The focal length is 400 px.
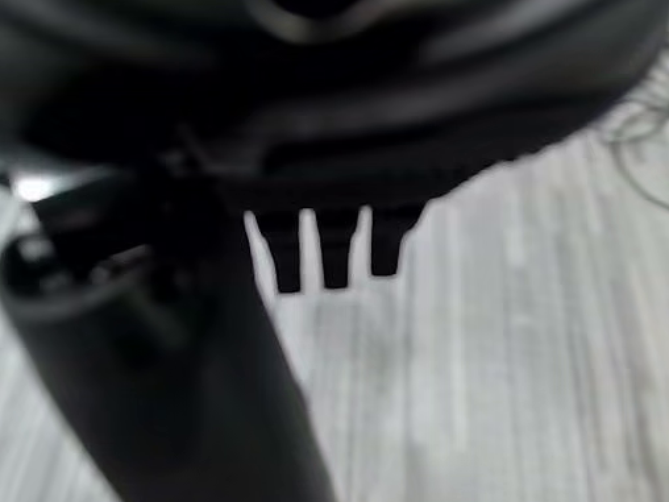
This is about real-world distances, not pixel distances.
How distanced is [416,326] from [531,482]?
0.308 meters

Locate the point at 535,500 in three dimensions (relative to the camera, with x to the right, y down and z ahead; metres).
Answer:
(0.322, 0.399, 0.613)

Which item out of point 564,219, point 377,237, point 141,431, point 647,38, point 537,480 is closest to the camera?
point 647,38

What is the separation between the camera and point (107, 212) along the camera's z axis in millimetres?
66

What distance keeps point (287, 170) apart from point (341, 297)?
2.188ft

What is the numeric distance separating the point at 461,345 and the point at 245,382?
27.07 inches

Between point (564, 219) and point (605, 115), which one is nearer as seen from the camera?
point (605, 115)

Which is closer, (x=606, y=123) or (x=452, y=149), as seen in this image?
(x=452, y=149)

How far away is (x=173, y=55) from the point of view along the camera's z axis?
53mm

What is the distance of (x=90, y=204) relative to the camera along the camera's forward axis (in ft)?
0.213

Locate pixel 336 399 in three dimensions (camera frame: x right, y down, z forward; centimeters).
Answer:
(0.3, 24.7, 64.1)

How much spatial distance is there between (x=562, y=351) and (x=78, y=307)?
83.6cm

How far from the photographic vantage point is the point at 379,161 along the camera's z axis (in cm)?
6.3

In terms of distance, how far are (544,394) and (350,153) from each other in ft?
2.561

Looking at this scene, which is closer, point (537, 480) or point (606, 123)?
point (537, 480)

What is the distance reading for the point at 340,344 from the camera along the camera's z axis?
683 mm

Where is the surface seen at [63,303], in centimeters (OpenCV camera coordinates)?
(-4.6, 0.9, 6.8)

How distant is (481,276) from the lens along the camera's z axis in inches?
30.77

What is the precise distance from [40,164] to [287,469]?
90 mm

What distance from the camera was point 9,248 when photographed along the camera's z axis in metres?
0.072

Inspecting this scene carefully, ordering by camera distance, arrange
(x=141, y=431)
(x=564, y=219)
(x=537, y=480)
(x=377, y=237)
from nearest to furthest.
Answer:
(x=141, y=431) < (x=377, y=237) < (x=537, y=480) < (x=564, y=219)

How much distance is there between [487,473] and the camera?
621 millimetres

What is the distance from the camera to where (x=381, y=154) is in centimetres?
6.2
